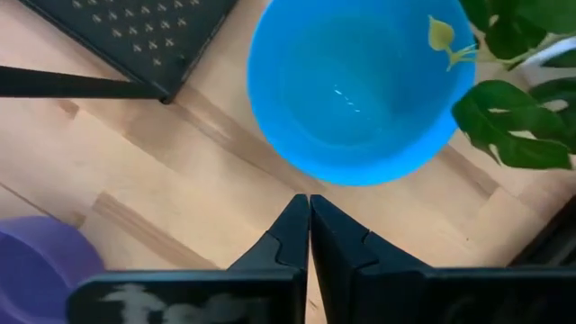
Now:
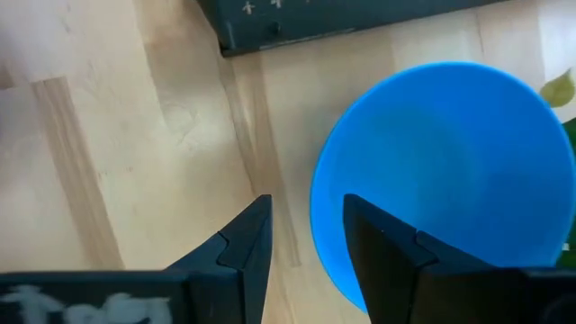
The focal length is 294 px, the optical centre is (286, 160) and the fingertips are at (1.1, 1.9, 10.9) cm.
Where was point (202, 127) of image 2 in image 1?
[194, 154]
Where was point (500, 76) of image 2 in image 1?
out of view
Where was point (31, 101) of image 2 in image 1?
[99, 217]
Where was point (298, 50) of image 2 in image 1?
[206, 59]
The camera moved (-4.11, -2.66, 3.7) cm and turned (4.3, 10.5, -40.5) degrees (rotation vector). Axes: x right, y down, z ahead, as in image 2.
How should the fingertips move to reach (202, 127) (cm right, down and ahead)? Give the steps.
In image 1: (194, 154)
Lens distortion: small
Without the rotation = (194, 154) rotated by (-4.3, -10.5, 40.5) degrees = (157, 93)
Shift in x = 157 - 202 = -45 px
Pixels from centre = 157 - 286 = -129 px
Depth = (focal length × move right - pixels from centre × move ahead) / shift = (294 × (-4.11) - (-129) × 3.7) / (-45) = (-1208.34 - (-477.3)) / (-45) = -731.04 / (-45) = 16.2 cm
Right of the camera = (x - centre x) × depth / focal length = (202 - 286) × 16.2 / 294 = -4.6 cm
Down from the camera = (y - centre y) × depth / focal length = (127 - 160) × 16.2 / 294 = -1.8 cm
Offset = (right, down, depth) - fingertips = (-4.6, -1.8, 16.2) - (1.1, 1.9, 10.9) = (-5.7, -3.7, 5.3) cm
Between the fingers? no
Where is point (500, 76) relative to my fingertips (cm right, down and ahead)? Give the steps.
In image 1: out of view, so can't triangulate
Depth ≈ 12.2 cm
Right of the camera = (x - centre x) × depth / focal length = (500 - 286) × 12.2 / 294 = 8.9 cm
Down from the camera = (y - centre y) × depth / focal length = (76 - 160) × 12.2 / 294 = -3.5 cm
Offset = (right, down, depth) - fingertips = (8.9, -3.5, 12.2) - (1.1, 1.9, 10.9) = (7.8, -5.4, 1.3) cm
Between the fingers? no
